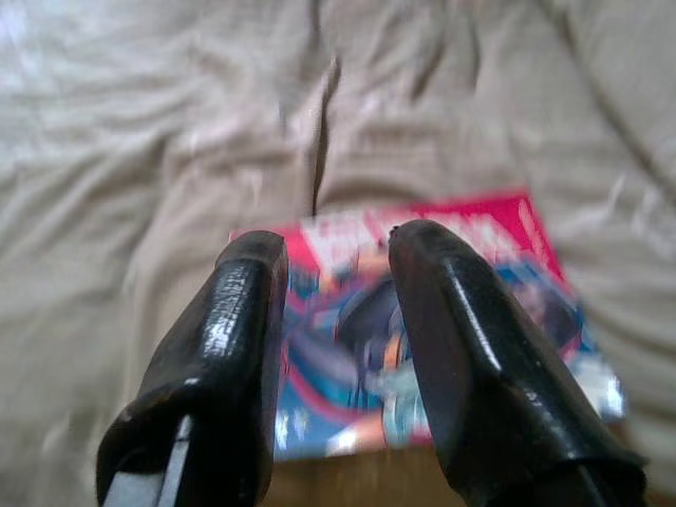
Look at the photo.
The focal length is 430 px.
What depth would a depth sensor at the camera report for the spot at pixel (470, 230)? about 28.4 cm
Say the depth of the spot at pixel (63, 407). about 27.6 cm
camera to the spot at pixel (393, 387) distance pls about 23.4 cm
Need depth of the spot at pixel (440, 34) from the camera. about 42.0 cm
